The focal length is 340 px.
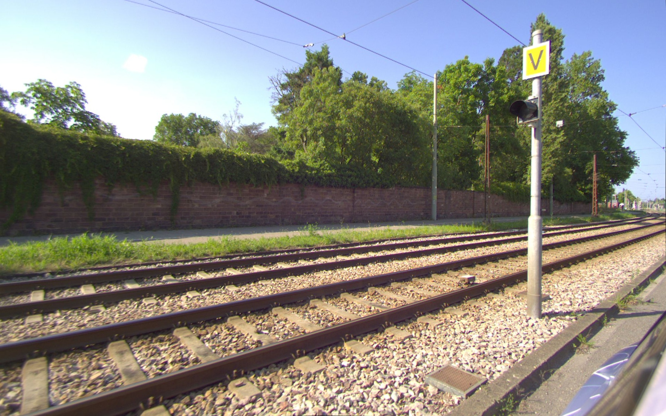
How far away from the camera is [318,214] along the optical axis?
61.1ft

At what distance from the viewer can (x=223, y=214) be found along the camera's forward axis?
1502 centimetres

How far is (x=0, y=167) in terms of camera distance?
399 inches

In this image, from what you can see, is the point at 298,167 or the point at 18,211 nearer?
the point at 18,211

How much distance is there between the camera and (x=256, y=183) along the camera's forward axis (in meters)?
15.6

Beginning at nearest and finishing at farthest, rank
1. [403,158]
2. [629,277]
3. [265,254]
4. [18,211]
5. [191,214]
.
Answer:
[629,277], [265,254], [18,211], [191,214], [403,158]

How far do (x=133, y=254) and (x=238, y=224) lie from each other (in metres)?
7.44

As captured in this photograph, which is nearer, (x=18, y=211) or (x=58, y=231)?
(x=18, y=211)

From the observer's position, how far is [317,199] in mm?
18468

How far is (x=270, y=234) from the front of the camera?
43.3 ft

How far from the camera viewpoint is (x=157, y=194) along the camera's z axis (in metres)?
13.3

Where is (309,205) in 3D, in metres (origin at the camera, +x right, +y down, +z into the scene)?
(-1.01, 0.08, 18.12)

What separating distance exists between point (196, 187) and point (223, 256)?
20.8 ft

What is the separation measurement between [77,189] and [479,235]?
50.9 ft

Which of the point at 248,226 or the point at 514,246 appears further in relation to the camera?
the point at 248,226

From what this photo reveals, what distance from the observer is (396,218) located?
75.0 feet

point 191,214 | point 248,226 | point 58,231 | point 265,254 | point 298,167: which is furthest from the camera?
point 298,167

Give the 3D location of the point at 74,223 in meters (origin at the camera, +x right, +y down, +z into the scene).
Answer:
(-8.56, 0.65, 11.60)

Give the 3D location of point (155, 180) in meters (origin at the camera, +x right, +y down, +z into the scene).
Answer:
(-6.52, -0.85, 13.00)

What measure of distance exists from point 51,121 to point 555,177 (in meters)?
48.2

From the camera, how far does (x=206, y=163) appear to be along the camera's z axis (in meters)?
14.1

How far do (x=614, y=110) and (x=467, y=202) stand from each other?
4379 centimetres

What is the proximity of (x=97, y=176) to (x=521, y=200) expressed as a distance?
3723cm
